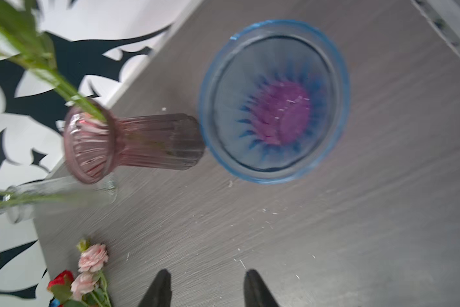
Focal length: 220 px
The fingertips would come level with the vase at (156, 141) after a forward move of 24 centimetres.
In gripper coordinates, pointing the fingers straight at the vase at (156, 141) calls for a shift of 8 centimetres left and 4 centimetres down.
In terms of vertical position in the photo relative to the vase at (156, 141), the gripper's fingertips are further down.
